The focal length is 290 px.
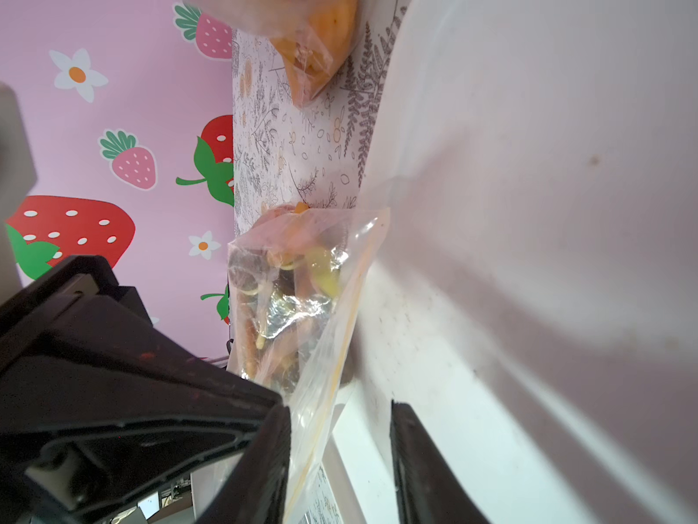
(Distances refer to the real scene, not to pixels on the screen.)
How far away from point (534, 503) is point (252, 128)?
39.2cm

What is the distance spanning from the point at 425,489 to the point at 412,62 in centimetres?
12.3

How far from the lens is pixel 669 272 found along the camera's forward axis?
62mm

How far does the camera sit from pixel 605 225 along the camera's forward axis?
0.228 feet

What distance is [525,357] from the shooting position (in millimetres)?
89

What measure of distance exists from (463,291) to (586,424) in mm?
45

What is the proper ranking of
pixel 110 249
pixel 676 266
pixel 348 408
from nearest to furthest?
pixel 676 266 < pixel 348 408 < pixel 110 249

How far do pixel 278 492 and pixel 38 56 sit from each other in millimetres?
594

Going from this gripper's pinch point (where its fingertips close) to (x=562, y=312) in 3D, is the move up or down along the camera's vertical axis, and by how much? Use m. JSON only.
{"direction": "up", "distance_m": 0.037}

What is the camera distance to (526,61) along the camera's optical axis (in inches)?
3.14

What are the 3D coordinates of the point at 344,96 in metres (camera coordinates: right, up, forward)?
(-0.003, 0.090, 0.169)

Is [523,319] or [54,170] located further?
[54,170]

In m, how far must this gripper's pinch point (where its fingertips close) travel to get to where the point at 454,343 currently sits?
0.050

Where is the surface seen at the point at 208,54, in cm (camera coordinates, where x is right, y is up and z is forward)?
(-23.0, 31.6, 46.4)

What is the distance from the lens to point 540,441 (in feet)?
0.289

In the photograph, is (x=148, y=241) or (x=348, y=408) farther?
(x=148, y=241)

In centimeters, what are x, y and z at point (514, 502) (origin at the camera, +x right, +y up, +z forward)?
(5.3, -7.2, 9.7)

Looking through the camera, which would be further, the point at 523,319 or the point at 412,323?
the point at 412,323

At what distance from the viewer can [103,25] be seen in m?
0.394

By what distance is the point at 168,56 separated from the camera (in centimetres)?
44.2

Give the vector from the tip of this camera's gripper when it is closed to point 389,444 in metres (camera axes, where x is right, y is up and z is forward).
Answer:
(0.024, -0.041, 0.062)

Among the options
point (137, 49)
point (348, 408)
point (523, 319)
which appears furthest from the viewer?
point (137, 49)

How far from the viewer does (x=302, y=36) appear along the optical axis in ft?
0.447

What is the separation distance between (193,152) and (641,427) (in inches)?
24.13

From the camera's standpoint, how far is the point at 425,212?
0.385 feet

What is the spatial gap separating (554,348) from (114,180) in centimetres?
62.7

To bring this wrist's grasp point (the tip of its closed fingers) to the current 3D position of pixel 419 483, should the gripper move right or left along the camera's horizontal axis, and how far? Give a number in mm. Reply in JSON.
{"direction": "right", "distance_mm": 19}
